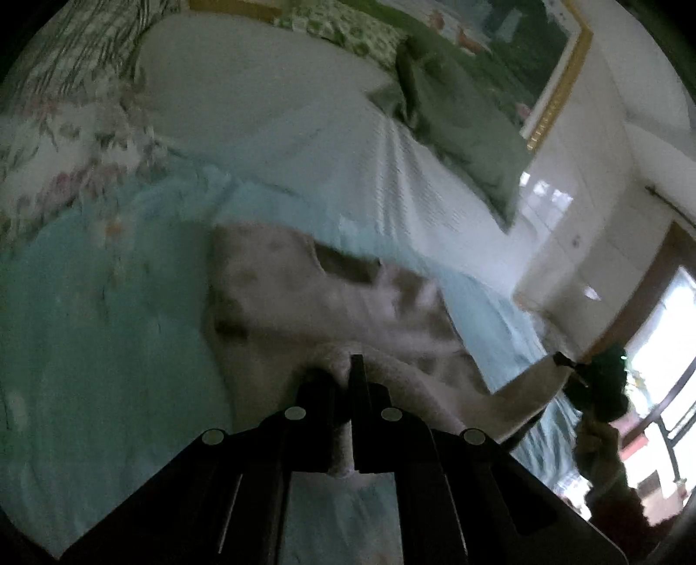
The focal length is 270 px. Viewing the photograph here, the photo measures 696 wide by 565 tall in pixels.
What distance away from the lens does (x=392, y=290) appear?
0.547 metres

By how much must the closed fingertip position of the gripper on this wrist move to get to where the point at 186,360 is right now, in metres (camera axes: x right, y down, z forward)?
(-0.165, 0.037, 0.110)

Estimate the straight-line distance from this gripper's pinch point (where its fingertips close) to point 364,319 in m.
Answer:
0.303

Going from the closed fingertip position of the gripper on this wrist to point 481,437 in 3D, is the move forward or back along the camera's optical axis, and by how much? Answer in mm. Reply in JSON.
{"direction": "back", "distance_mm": 68}

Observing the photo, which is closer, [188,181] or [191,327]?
[191,327]

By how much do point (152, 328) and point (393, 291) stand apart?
0.440 metres

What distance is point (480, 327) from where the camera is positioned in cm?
62.6

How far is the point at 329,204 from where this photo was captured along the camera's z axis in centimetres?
61.9

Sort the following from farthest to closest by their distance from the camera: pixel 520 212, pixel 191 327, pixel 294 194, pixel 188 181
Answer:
pixel 520 212
pixel 294 194
pixel 188 181
pixel 191 327

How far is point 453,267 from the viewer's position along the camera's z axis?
82.0cm

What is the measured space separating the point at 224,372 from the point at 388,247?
1.687 feet

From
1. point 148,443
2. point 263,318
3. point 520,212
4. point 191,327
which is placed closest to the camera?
point 148,443

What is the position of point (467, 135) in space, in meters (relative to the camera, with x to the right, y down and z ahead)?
(0.318, -0.404, 0.553)

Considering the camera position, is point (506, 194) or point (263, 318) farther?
point (506, 194)

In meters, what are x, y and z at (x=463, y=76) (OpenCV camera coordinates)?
(0.305, -0.554, 0.472)

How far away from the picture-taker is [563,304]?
1426 millimetres

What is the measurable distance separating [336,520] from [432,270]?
0.659m

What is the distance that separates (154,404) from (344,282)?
1.174 ft

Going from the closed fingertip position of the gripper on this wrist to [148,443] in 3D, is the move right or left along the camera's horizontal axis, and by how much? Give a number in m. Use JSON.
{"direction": "left", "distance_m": 0.169}

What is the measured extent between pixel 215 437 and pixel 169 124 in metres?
0.642

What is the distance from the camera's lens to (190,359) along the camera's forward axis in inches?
9.61

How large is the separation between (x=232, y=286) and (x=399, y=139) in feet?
1.628

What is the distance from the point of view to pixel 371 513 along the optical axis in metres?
0.206

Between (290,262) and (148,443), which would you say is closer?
(148,443)

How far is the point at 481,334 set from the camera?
23.66 inches

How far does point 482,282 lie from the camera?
0.895 meters

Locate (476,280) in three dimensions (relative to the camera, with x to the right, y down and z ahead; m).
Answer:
(0.458, -0.039, 0.855)
